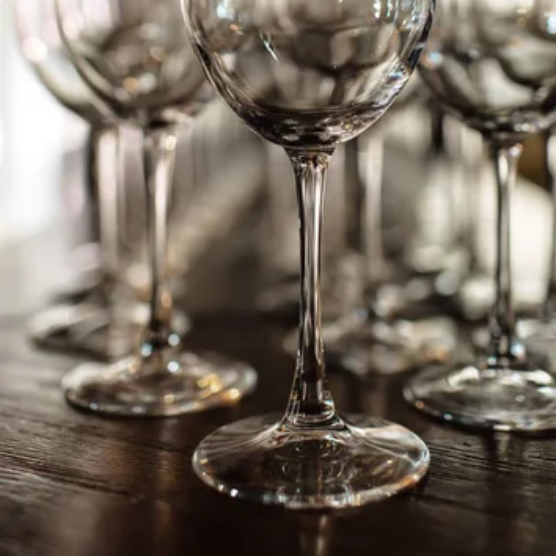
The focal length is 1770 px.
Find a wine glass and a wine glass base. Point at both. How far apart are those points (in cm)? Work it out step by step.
Wine glass: at (307, 74), depth ≈ 55.2 cm
Wine glass base: at (311, 462), depth ≈ 53.4 cm
Gap across the image ≈ 11.8 cm
Depth gap = 55.2 − 53.4 = 1.8 cm
Straight-line distance = √(gap across the image² + depth gap²) = √(11.8² + 1.8²) = 11.9 cm
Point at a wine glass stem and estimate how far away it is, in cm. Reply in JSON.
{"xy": [311, 343], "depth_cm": 56.1}
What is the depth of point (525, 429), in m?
0.57
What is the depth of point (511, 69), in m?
0.62
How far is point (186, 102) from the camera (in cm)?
67.1
